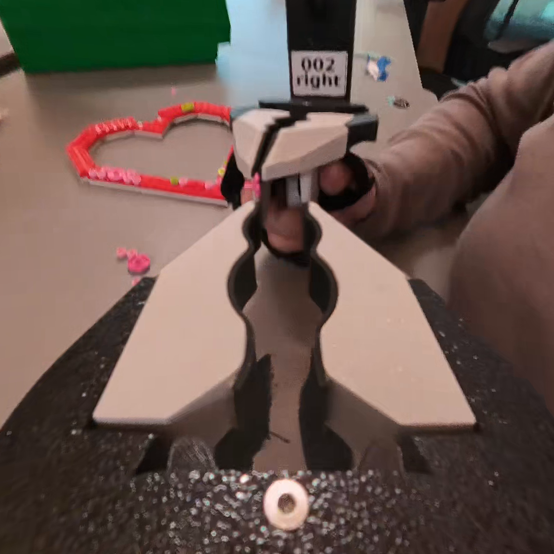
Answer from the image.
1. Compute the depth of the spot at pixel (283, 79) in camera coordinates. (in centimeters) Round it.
~55 centimeters.
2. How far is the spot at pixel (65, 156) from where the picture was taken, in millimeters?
~362 millimeters.
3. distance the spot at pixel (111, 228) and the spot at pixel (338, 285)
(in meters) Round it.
~0.26 meters.
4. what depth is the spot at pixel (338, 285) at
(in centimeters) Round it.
~9 centimeters.
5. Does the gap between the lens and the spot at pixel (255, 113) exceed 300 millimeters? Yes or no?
No.
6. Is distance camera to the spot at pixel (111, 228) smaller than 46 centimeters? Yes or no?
Yes.
